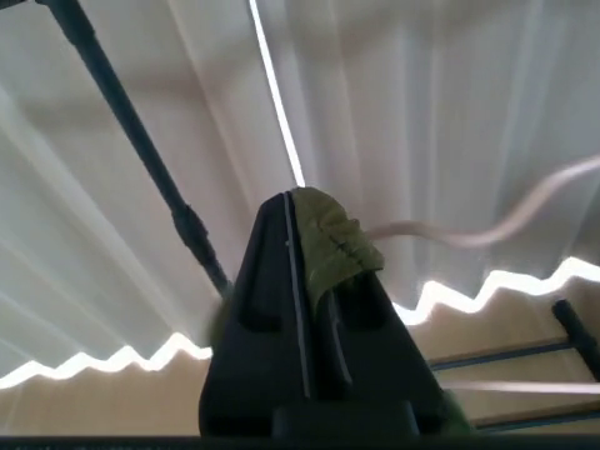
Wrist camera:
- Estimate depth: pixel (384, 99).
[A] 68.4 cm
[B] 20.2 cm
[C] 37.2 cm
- A
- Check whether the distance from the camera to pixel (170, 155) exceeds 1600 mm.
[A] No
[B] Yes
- A
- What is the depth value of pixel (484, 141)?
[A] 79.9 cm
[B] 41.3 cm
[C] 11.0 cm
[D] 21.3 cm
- A
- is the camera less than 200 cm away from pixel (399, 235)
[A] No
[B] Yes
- B
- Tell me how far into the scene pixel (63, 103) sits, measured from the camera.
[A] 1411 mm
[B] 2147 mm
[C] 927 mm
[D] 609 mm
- D
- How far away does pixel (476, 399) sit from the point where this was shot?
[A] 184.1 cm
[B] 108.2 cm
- B
